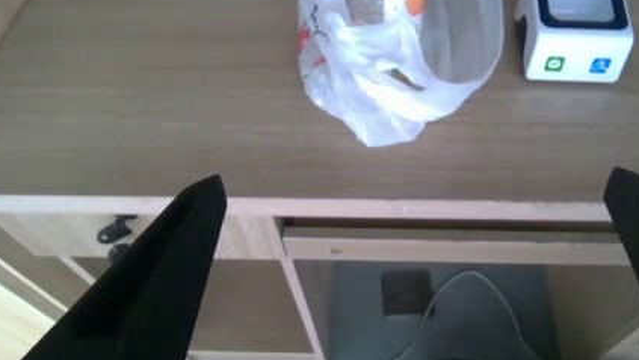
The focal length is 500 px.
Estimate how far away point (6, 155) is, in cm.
46.7
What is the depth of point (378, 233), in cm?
53.5
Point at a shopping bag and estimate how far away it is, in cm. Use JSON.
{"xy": [398, 27], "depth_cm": 37.5}
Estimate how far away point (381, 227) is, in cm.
54.2
